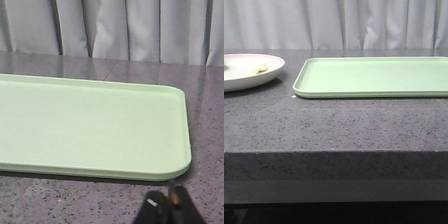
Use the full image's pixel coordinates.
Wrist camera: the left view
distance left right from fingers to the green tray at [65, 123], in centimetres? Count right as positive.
-11.8
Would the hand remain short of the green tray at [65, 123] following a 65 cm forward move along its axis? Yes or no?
no
